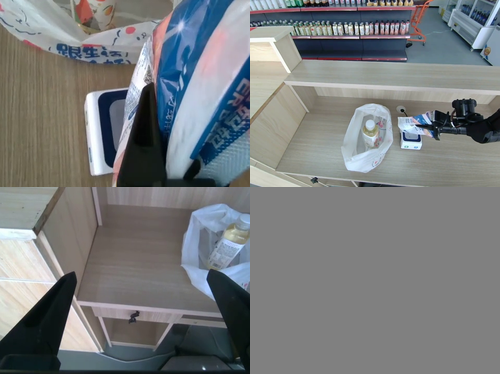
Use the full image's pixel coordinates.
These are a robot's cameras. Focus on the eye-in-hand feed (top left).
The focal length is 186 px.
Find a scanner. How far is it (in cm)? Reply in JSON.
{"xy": [102, 133], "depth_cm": 19.9}
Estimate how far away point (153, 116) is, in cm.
8.4
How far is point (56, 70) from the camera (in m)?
0.268
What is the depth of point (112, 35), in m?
0.214
